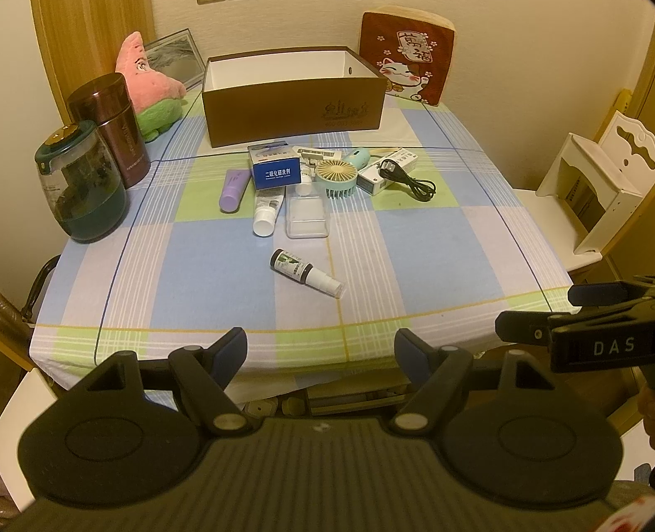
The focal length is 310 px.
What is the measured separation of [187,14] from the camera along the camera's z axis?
58.9cm

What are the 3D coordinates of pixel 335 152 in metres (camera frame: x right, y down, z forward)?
(0.014, -0.189, 0.493)

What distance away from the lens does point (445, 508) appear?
3.7 cm

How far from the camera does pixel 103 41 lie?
1.215 feet

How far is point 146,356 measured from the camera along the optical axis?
28.6cm

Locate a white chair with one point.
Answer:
[595,177]

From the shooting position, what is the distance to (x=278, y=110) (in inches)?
19.89

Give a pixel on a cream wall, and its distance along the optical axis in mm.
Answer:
(515, 56), 768 mm

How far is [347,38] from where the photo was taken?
740 mm

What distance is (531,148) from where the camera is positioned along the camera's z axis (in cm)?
111.6

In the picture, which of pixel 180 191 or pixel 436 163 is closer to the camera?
pixel 180 191

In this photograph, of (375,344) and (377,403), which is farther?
(377,403)

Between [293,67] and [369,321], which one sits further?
[293,67]

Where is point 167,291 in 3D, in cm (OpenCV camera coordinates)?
(-19.4, 3.1, 34.1)

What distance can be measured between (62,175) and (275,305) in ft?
1.094

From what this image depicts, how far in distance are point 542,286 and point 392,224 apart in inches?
9.73

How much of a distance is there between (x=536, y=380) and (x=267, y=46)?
0.973 metres

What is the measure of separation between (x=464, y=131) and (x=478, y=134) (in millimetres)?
545

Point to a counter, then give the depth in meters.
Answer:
(433, 226), 0.432 meters

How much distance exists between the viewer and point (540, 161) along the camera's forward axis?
1.179m
